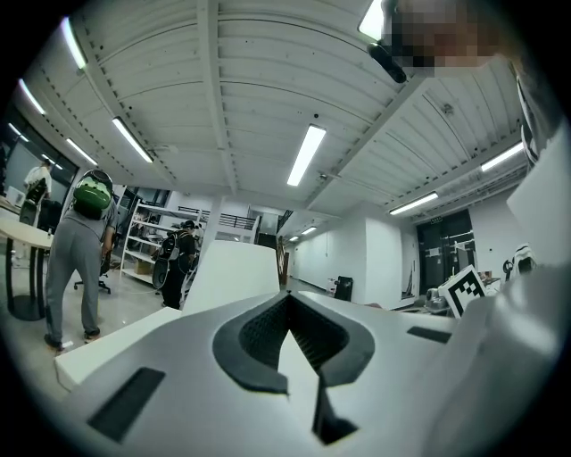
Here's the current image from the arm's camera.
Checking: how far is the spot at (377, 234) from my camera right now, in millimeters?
~2951 millimeters

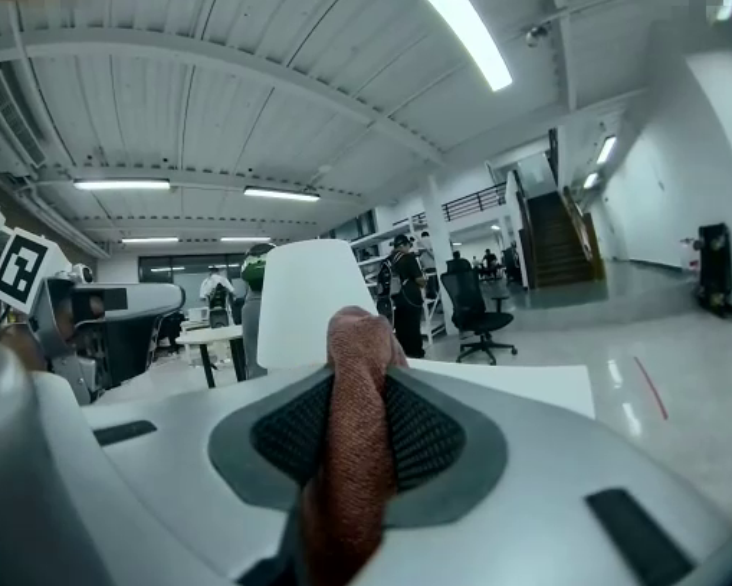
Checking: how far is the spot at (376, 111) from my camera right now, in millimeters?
~1879 millimeters

